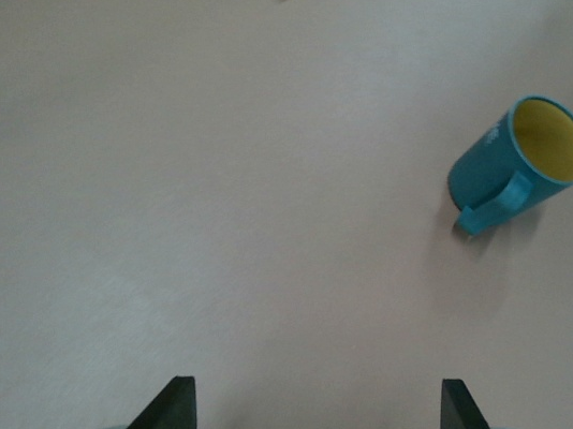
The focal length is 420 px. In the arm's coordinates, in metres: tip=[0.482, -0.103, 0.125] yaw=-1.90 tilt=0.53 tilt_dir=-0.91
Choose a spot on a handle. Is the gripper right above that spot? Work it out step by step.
Handle: at (500, 208)
Spot straight below the gripper: (273, 385)
Gap right in the picture ≈ 0.157 m
Gap up in the picture ≈ 0.122 m
Picture right, in the arm's axes = (cos(yaw), sin(yaw)) = (cos(-1.90), sin(-1.90)) = (-0.323, -0.946)
Picture up, in the arm's axes = (-sin(yaw), cos(yaw)) = (0.946, -0.323)
Move = gap right * picture right + gap up * picture up = 0.157 * (-0.323, -0.946) + 0.122 * (0.946, -0.323) = (0.065, -0.188) m
New position = tip + move = (0.482, -0.103) + (0.065, -0.188) = (0.547, -0.291) m
Length of the move = sqrt(0.065^2 + (-0.188)^2) = 0.199 m
Lined up (within 0.02 m)? 0.199 >= 0.02, so no
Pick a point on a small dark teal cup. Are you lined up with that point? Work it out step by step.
Small dark teal cup: at (537, 152)
Spot straight below the gripper: (273, 385)
Gap right in the picture ≈ 0.218 m
Gap up in the picture ≈ 0.189 m
Picture right, in the arm's axes = (cos(yaw), sin(yaw)) = (cos(-1.90), sin(-1.90)) = (-0.323, -0.946)
Picture up, in the arm's axes = (-sin(yaw), cos(yaw)) = (0.946, -0.323)
Move = gap right * picture right + gap up * picture up = 0.218 * (-0.323, -0.946) + 0.189 * (0.946, -0.323) = (0.108, -0.267) m
New position = tip + move = (0.482, -0.103) + (0.108, -0.267) = (0.590, -0.370) m
Length of the move = sqrt(0.108^2 + (-0.267)^2) = 0.288 m
Lined up (within 0.02 m)? 0.288 >= 0.02, so no
